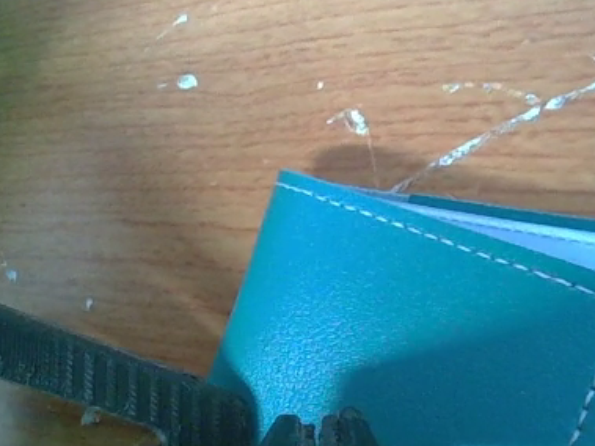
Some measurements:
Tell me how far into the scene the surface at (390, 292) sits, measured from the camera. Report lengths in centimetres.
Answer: 9.9 centimetres
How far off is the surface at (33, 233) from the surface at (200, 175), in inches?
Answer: 2.2 inches
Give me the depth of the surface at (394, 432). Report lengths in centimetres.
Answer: 9.3 centimetres
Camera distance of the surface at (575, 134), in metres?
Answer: 0.107 metres
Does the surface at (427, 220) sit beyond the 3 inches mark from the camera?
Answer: Yes
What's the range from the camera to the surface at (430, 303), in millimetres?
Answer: 95 millimetres
